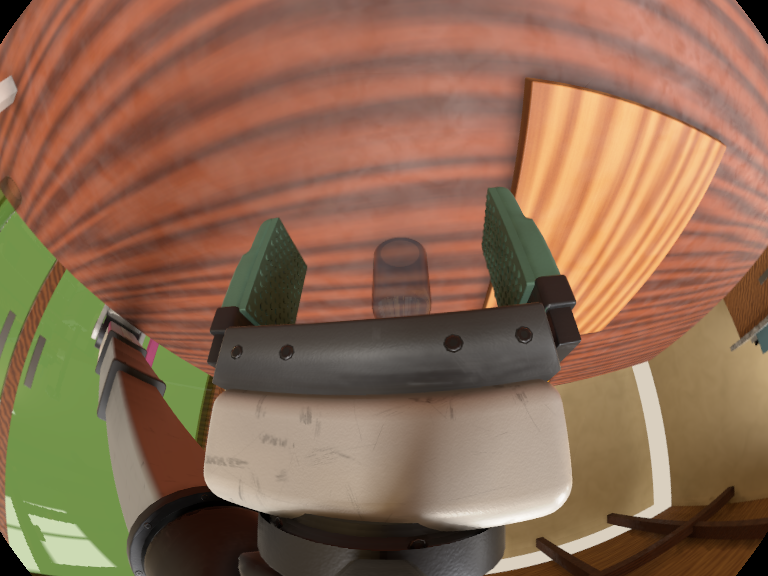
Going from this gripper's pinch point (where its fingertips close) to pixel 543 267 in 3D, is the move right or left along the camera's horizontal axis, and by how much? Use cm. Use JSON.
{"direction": "right", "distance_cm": 5.0}

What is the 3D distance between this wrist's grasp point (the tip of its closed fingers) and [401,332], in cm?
7.3

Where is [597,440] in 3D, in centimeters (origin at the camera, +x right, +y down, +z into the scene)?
(402.4, 287.4, 348.3)

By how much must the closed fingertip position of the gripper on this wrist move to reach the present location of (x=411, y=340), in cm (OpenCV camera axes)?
(0.6, 4.0, -6.3)

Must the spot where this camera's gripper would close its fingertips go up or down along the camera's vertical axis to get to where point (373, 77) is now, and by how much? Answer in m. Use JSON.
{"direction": "up", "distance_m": 0.139}

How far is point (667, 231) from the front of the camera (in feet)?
0.814

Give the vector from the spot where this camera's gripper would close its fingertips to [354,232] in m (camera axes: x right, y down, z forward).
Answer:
(-0.035, -0.037, 0.185)

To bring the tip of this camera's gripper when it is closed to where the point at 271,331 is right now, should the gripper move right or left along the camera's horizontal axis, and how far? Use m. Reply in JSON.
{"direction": "left", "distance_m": 0.033}

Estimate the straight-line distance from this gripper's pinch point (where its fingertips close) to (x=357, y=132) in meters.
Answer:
0.140

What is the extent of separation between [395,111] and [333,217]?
0.137m

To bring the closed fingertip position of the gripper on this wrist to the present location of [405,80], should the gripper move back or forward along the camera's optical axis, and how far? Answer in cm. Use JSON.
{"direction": "forward", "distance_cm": 4.6}

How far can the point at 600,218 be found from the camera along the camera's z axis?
253 millimetres

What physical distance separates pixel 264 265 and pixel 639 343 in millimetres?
1120

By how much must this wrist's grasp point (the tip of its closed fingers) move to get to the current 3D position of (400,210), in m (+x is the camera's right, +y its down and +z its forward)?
(0.017, -0.056, 0.158)

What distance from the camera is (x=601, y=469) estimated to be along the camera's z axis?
3127 mm

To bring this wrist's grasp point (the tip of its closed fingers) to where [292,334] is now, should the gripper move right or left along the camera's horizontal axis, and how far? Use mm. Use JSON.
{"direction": "left", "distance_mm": 26}

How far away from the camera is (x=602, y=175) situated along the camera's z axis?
20.7cm

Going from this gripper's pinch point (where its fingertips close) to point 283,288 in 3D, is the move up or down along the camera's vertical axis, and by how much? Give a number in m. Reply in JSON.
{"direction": "down", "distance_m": 0.028}

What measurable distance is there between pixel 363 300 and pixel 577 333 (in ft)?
1.240

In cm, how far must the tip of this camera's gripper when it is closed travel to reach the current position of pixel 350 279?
26.4
